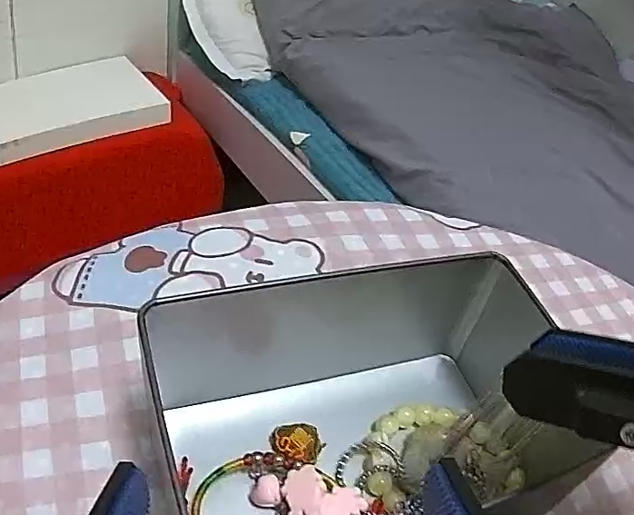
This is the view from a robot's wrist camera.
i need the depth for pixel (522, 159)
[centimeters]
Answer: About 86.6 cm
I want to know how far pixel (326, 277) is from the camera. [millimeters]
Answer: About 190 mm
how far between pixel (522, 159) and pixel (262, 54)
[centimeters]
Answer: About 56.5 cm
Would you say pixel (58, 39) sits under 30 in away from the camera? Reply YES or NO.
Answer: NO
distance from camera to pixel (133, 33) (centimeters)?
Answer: About 122.2 cm
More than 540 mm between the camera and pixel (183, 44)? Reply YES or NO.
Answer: YES
